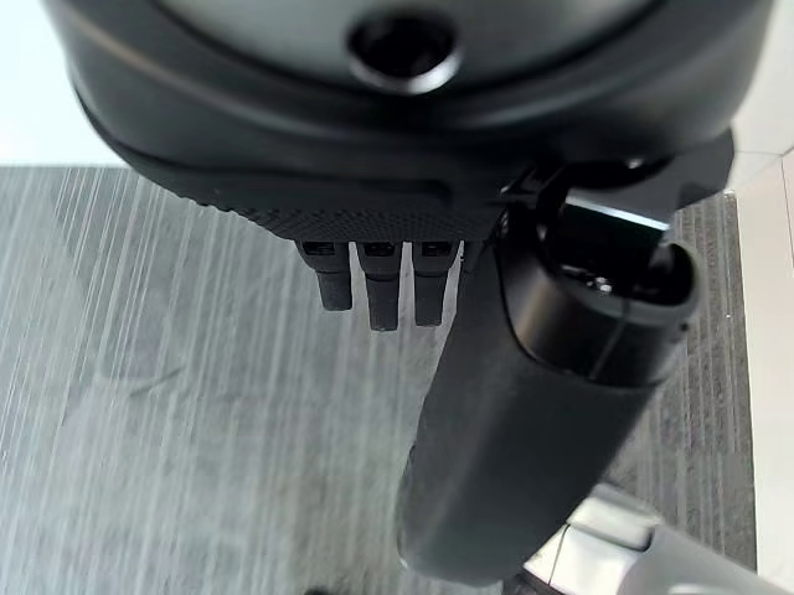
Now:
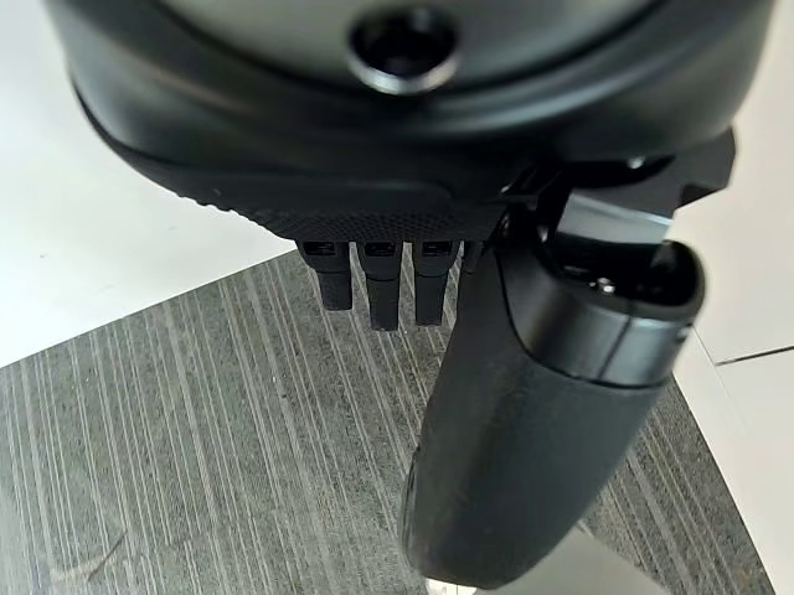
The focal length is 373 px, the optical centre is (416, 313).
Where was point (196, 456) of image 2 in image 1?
[277, 327]
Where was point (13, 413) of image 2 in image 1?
[115, 214]
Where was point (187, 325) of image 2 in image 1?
hidden
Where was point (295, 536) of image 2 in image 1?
[339, 438]
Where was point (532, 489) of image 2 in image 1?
on the gripper
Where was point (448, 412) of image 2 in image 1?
on the gripper
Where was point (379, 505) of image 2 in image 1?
hidden
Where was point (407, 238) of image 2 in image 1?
on the gripper
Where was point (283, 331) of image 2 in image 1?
hidden
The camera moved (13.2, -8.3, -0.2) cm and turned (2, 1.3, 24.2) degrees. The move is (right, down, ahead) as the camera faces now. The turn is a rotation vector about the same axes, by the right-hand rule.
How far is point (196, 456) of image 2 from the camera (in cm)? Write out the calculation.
In image 1: (277, 327)
Lens distortion: small
With the camera's turn undone = (277, 327) rotated by (-2, -1.3, -24.2) degrees = (288, 398)
Shift in x = 288 − 196 = 92 px
Pixels from centre = 288 − 416 = -128 px
Depth = (focal length × move right − pixels from centre × move ahead) ÷ shift = (373 × 13.2 − (-128) × (-0.2)) ÷ 92 = (4923.6 − 25.6) ÷ 92 = 4898 ÷ 92 = 53.2 cm
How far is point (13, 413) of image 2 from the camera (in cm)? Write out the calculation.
In image 1: (115, 214)
Lens distortion: too large to triangulate
Depth ≈ 57.0 cm
